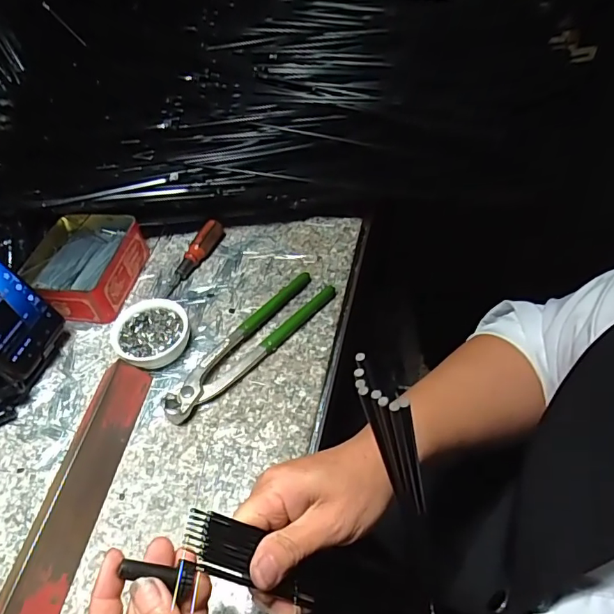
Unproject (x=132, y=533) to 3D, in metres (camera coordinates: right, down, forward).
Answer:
(-0.131, 0.168, 0.337)

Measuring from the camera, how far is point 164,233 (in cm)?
58.0

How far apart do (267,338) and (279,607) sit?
230 millimetres

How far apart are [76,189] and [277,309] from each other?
269 millimetres

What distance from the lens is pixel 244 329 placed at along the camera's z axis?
0.45m

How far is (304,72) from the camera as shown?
1.746 ft

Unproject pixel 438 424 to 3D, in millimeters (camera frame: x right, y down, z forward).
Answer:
(88, 82, 344)

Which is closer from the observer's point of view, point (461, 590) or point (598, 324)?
point (461, 590)

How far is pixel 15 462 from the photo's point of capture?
0.38m

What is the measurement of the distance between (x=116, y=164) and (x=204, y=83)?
0.13 meters

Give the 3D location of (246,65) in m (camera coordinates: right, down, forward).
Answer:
(-0.069, -0.256, 0.538)

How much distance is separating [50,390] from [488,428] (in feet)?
1.24

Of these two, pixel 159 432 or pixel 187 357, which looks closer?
pixel 159 432

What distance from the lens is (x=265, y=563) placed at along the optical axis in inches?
10.10

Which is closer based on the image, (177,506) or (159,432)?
(177,506)

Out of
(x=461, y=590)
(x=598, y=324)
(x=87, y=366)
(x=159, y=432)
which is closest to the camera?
(x=461, y=590)

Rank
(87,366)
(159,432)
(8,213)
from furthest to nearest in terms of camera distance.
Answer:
1. (8,213)
2. (87,366)
3. (159,432)

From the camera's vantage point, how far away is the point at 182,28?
555 mm

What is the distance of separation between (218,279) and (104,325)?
129 millimetres

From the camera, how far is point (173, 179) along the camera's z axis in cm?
52.9

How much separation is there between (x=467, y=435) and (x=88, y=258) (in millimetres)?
420

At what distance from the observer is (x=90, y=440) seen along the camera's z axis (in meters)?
0.37

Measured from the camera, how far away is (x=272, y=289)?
0.51m
